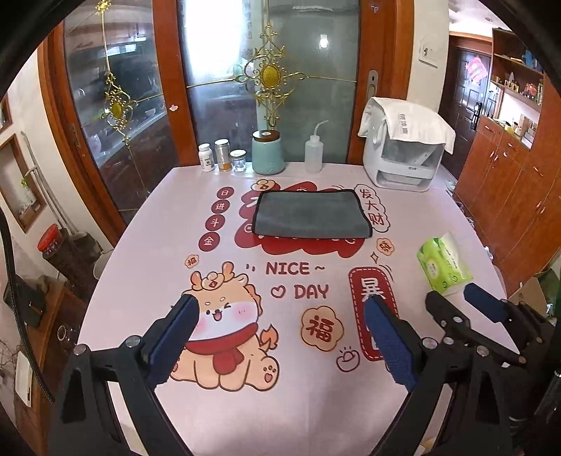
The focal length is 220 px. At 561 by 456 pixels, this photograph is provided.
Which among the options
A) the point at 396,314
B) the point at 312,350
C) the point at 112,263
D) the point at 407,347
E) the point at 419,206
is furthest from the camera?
the point at 419,206

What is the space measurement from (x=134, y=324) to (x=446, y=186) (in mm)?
2977

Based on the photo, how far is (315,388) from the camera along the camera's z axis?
291 mm

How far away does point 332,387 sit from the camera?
0.290 m

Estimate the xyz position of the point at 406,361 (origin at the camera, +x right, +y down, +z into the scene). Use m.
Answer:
(0.050, 0.049, 0.064)

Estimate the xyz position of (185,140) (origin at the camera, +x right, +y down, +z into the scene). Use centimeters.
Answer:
(-36.4, -37.9, 72.3)

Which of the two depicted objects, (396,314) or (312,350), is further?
(396,314)

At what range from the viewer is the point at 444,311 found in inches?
4.70

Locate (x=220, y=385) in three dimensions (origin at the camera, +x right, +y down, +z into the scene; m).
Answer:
(-0.099, 0.251, 0.295)

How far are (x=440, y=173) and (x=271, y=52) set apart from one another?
2806 mm

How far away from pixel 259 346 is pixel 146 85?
0.957 meters

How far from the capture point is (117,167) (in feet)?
2.794

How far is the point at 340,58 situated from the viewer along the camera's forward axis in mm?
506

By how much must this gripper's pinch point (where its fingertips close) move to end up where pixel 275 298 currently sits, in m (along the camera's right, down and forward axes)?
(-0.007, 0.085, 0.282)

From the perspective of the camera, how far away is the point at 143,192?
0.973 metres

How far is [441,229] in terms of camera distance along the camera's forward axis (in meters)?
0.530

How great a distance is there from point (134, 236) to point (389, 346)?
0.663 metres

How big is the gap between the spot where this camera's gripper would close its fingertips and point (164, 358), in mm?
78

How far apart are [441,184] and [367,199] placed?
7.546 feet

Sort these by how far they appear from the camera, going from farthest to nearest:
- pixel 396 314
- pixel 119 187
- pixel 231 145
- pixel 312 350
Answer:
1. pixel 119 187
2. pixel 231 145
3. pixel 396 314
4. pixel 312 350

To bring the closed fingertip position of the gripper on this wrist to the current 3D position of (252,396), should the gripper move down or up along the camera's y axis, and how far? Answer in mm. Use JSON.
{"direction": "down", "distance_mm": 227}

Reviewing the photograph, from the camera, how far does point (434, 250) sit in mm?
398

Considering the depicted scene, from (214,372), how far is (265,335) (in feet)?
0.385

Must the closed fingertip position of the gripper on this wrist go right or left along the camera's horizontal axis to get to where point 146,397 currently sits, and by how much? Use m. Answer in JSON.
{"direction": "left", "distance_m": 0.040}

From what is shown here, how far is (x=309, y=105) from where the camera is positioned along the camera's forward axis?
0.653m

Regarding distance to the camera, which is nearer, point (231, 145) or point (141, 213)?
point (141, 213)
